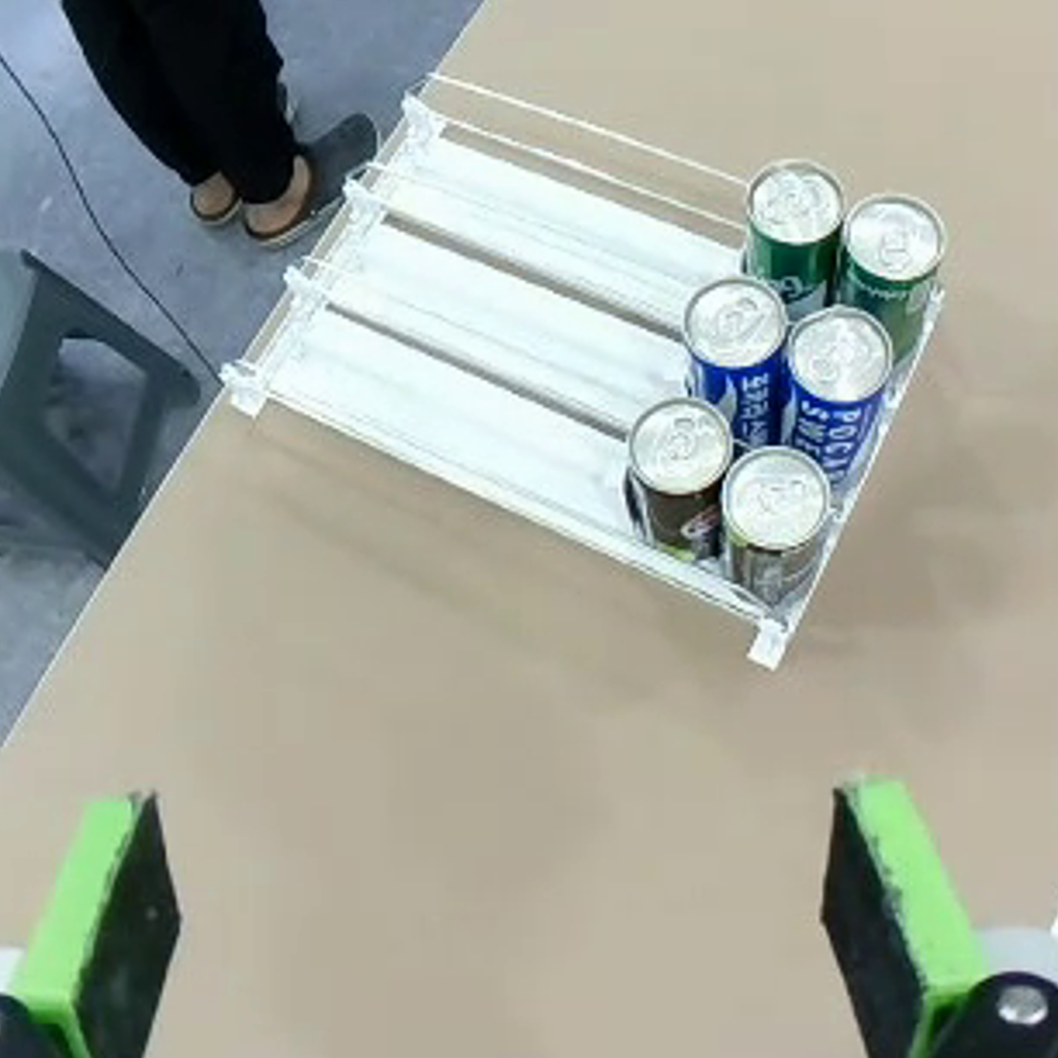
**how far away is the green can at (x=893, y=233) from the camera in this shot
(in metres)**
Roughly 0.606 m

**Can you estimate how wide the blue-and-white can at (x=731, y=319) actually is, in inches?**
Roughly 1.7 in

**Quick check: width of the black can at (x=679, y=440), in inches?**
Roughly 1.8 in

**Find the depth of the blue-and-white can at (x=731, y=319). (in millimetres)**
Roughly 604 mm

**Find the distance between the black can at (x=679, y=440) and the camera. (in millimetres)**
Roughly 602 mm

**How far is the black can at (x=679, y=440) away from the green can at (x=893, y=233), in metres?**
Roughly 0.154 m

